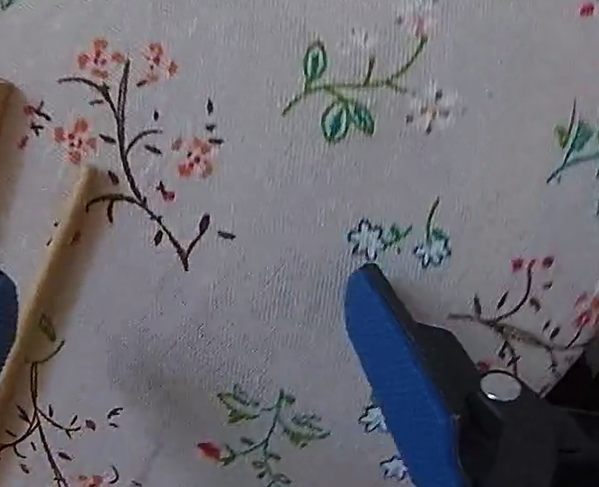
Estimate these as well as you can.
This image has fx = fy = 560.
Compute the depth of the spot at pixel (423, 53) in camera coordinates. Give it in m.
0.116 m.
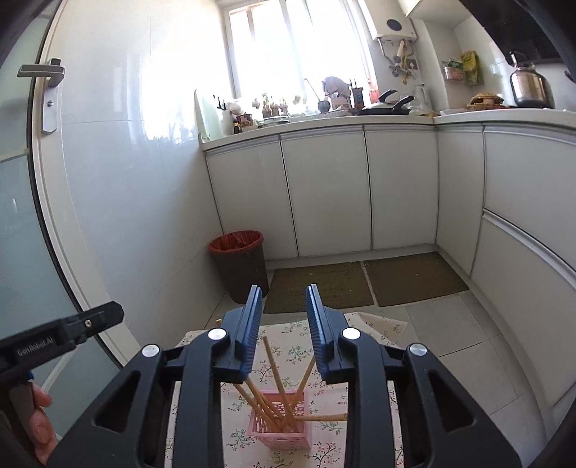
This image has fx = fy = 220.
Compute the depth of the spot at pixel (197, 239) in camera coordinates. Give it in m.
0.958 m.
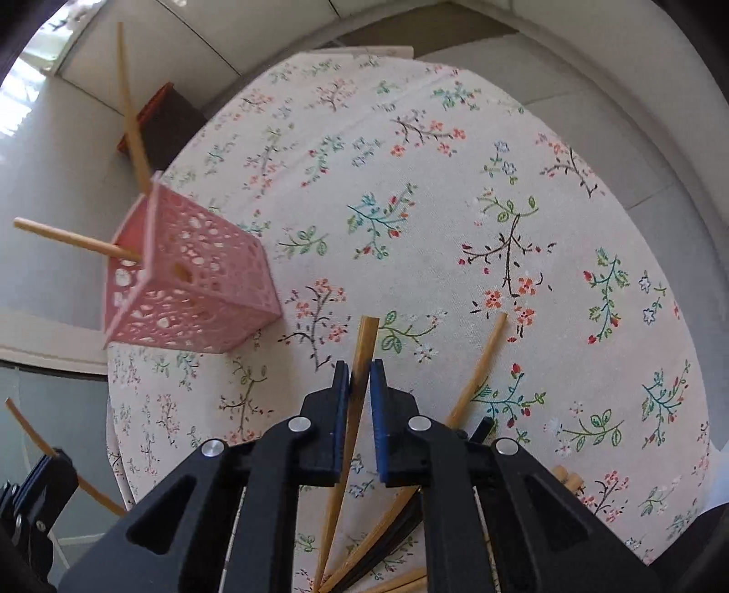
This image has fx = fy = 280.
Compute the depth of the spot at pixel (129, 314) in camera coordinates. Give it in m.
0.101 m.
